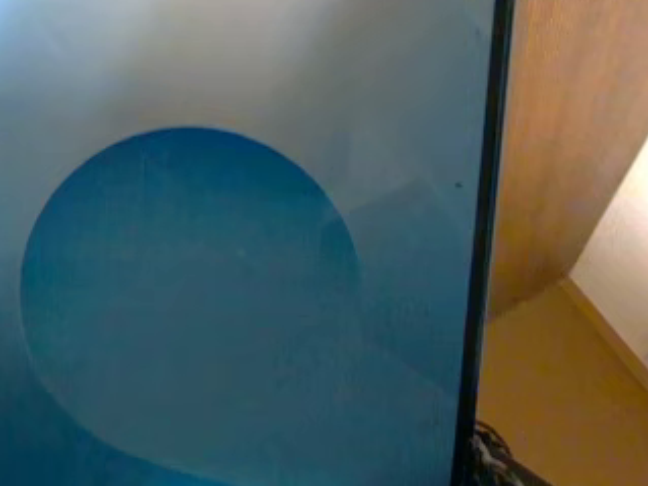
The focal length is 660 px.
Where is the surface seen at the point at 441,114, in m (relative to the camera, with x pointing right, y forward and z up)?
(0.013, 0.078, 0.014)

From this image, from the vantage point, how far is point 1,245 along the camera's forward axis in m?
0.074

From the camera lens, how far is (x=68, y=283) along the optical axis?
77 mm

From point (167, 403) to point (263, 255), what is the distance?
0.076ft

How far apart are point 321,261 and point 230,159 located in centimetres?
1.6

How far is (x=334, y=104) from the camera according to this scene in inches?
2.96

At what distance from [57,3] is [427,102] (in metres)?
0.042

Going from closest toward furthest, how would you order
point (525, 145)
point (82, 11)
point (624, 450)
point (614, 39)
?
point (82, 11) < point (614, 39) < point (525, 145) < point (624, 450)

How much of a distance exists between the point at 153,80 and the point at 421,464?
0.059 metres

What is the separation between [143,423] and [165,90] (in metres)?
0.042

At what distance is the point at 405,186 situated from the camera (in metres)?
0.079

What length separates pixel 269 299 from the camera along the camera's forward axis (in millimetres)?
81

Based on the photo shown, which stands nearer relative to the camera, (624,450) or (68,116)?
(68,116)

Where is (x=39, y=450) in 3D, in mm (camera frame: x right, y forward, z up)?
(-37, 82, -27)

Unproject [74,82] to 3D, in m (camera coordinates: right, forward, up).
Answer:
(-0.028, 0.070, 0.018)

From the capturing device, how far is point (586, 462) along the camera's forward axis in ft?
2.990

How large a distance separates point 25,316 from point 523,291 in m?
0.890

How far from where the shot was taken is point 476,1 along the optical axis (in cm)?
7.4

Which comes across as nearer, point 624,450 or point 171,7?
point 171,7

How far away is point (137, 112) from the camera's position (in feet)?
0.236

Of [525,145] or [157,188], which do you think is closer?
[157,188]

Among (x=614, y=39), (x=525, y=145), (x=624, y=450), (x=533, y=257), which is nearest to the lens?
(x=614, y=39)

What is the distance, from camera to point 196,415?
3.29 inches
